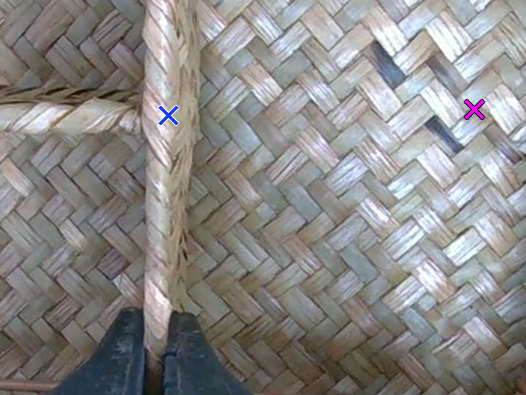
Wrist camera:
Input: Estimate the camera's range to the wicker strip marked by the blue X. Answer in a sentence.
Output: From the viewpoint of this photo, the wicker strip marked by the blue X is 0.114m away.
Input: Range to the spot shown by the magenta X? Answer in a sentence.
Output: The distance between the lens and the spot shown by the magenta X is 0.174m.
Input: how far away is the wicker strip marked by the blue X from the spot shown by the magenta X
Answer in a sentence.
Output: As the crow flies, the spot shown by the magenta X to the wicker strip marked by the blue X is 0.091m.
